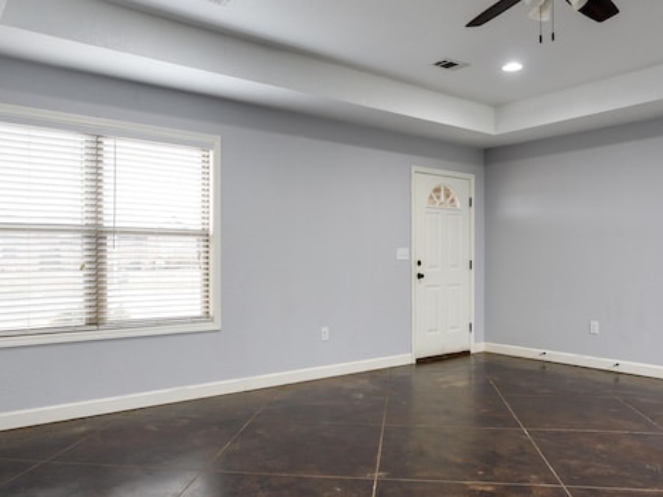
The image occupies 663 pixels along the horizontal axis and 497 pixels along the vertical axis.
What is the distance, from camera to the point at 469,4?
3284 millimetres

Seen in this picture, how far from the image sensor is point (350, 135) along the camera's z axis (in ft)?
16.8

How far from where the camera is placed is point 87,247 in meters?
3.78

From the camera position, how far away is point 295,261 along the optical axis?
15.5 ft

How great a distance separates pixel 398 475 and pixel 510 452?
78 centimetres

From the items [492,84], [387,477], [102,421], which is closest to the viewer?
[387,477]

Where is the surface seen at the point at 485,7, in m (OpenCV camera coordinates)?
(1.01, -1.58, 3.33)

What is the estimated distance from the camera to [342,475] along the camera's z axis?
8.80 ft

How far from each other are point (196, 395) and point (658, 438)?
3343 millimetres

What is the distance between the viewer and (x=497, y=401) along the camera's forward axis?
4061mm

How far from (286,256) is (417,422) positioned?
6.24ft

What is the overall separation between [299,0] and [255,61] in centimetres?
77

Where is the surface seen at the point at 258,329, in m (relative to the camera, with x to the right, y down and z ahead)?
(-0.65, 0.72, 4.48)

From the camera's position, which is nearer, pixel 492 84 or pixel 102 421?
pixel 102 421

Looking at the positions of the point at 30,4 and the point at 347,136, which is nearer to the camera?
the point at 30,4

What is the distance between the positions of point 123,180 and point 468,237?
400 centimetres

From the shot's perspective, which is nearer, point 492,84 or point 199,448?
point 199,448

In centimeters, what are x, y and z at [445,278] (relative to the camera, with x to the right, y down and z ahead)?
(134, 35, 591)

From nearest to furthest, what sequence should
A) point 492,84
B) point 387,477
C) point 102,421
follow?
point 387,477, point 102,421, point 492,84

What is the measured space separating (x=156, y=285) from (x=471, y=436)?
2632mm

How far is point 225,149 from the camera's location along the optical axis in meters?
4.36

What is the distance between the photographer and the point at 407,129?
5.35 metres

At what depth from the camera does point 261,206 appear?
4.53 m
